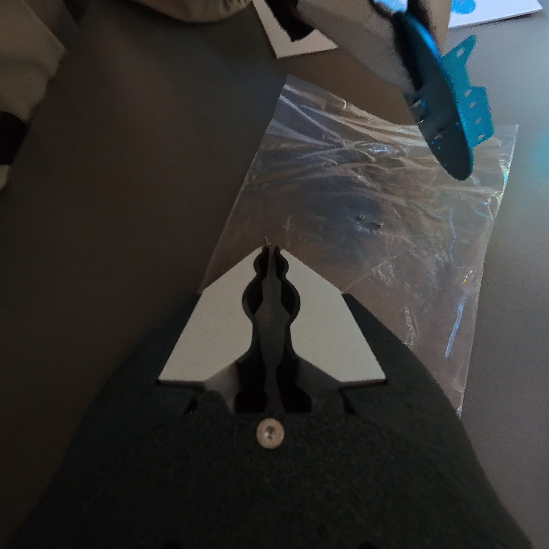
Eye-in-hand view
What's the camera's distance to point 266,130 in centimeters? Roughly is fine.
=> 18
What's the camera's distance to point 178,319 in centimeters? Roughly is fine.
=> 8
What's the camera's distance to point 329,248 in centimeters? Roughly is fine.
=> 16
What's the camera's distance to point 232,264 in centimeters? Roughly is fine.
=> 15
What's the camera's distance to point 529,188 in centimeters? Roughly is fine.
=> 18
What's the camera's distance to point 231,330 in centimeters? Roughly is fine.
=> 8
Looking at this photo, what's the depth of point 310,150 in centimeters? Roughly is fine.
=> 17
